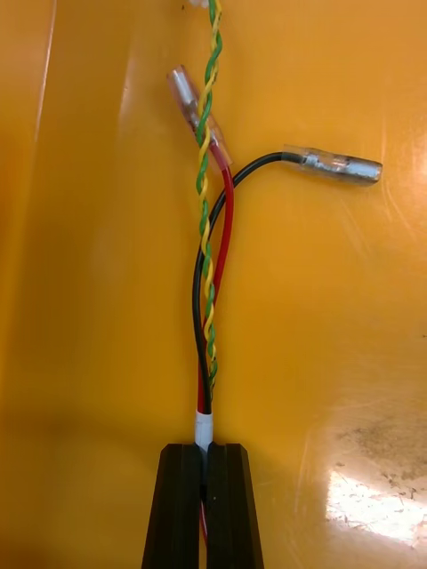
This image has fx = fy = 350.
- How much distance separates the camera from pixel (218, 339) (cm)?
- approximately 9.1 cm
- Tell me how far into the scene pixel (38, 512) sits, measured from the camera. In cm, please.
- approximately 10.5 cm
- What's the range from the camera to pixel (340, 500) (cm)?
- approximately 10.0 cm
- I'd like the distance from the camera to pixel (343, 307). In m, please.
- approximately 0.088 m
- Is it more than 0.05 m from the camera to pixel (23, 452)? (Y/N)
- Y
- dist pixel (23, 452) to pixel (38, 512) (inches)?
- approximately 0.8 in
